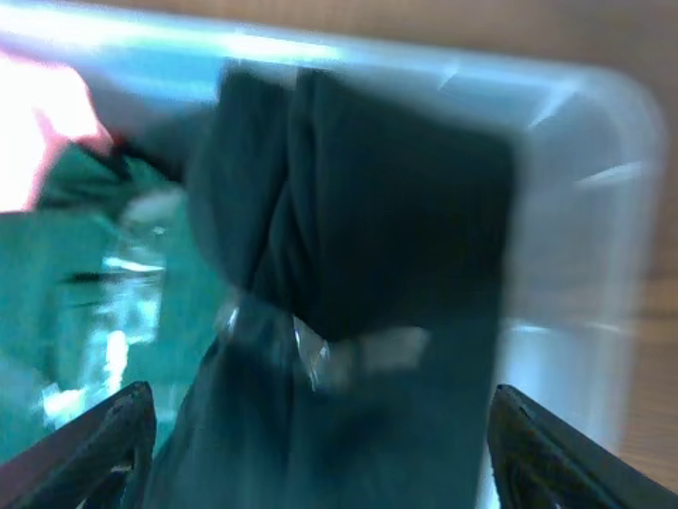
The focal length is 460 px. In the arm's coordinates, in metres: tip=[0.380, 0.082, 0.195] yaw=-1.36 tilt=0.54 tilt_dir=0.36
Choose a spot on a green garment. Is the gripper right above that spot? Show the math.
Green garment: at (34, 289)
Going straight down, the gripper lands at: (350, 341)
Gap right in the image ≈ -0.108 m
Gap up in the image ≈ 0.028 m
Image right, in the arm's axes = (cos(yaw), sin(yaw)) = (cos(-1.36), sin(-1.36)) = (0.209, -0.978)
Image up, in the arm's axes = (-sin(yaw), cos(yaw)) = (0.978, 0.209)
Move = gap right × image right + gap up × image up = -0.108 × (0.209, -0.978) + 0.028 × (0.978, 0.209) = (0.005, 0.111) m
Target = tip + move = (0.380, 0.082) + (0.005, 0.111) = (0.385, 0.193) m
Distance to move = √(0.005² + 0.111²) = 0.111 m
Lined up (within 0.02 m)? 0.111 ≥ 0.02, so no
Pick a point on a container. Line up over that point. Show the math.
Container: at (581, 115)
Going straight down, the gripper lands at: (350, 341)
Gap right in the image ≈ 0.091 m
Gap up in the image ≈ 0.096 m
Image right, in the arm's axes = (cos(yaw), sin(yaw)) = (cos(-1.36), sin(-1.36)) = (0.209, -0.978)
Image up, in the arm's axes = (-sin(yaw), cos(yaw)) = (0.978, 0.209)
Move = gap right × image right + gap up × image up = 0.091 × (0.209, -0.978) + 0.096 × (0.978, 0.209) = (0.113, -0.069) m
Target = tip + move = (0.380, 0.082) + (0.113, -0.069) = (0.493, 0.013) m
Distance to move = √(0.113² + (-0.069)²) = 0.132 m
Lined up to begin with (within 0.02 m)? 0.132 ≥ 0.02, so no
